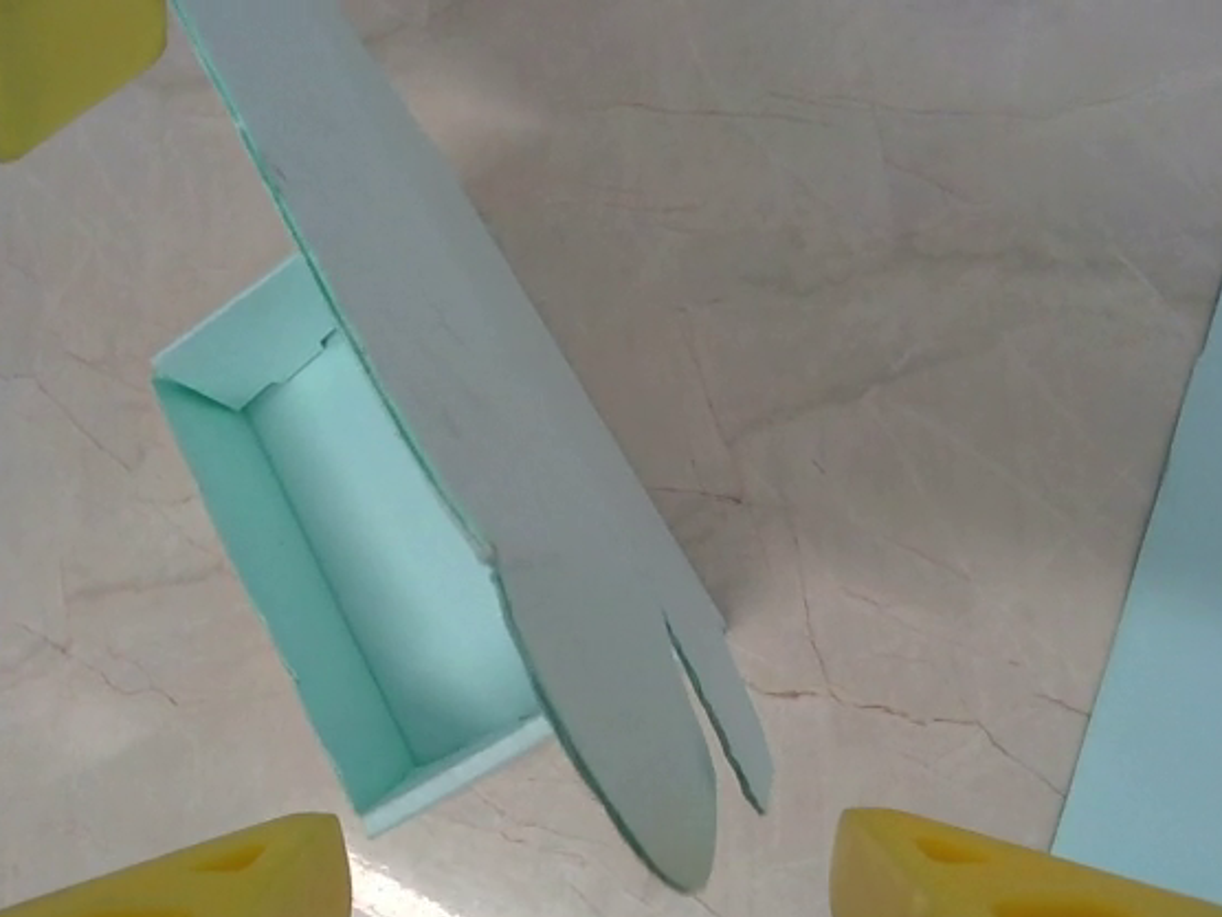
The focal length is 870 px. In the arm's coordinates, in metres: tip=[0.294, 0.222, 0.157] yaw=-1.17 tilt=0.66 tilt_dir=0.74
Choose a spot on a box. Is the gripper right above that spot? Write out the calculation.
Box: at (372, 597)
Going straight down, the gripper lands at: (723, 743)
Error right in the image: about -0.107 m
Error up in the image: about 0.043 m
Image right, in the arm's axes = (cos(yaw), sin(yaw)) = (cos(-1.17), sin(-1.17)) = (0.390, -0.921)
Image up, in the arm's axes = (-sin(yaw), cos(yaw)) = (0.921, 0.390)
Move = error right * image right + error up * image up = -0.107 * (0.390, -0.921) + 0.043 * (0.921, 0.390) = (-0.002, 0.115) m
New position = tip + move = (0.294, 0.222) + (-0.002, 0.115) = (0.292, 0.337) m
Length of the move = sqrt((-0.002)^2 + 0.115^2) = 0.115 m
Lined up (within 0.02 m)? 0.115 >= 0.02, so no
